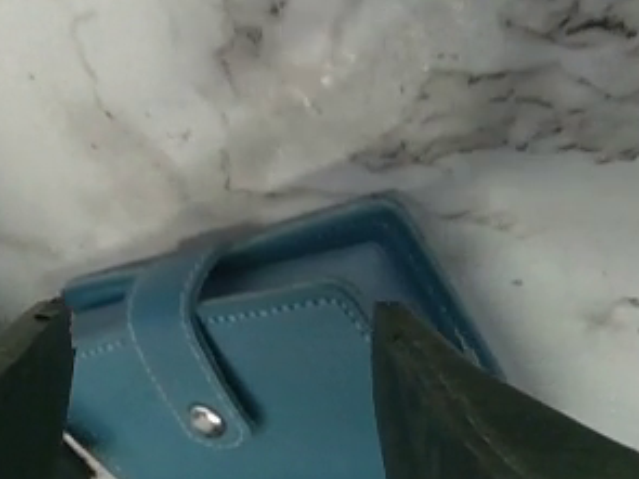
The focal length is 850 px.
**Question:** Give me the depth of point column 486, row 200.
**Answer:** Roughly 16.8 cm.

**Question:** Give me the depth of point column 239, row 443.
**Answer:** Roughly 19.7 cm.

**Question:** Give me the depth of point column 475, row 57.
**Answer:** Roughly 14.8 cm.

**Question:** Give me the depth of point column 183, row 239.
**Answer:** Roughly 20.1 cm.

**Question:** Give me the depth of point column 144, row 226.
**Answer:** Roughly 20.3 cm.

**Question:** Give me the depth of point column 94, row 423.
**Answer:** Roughly 21.7 cm.

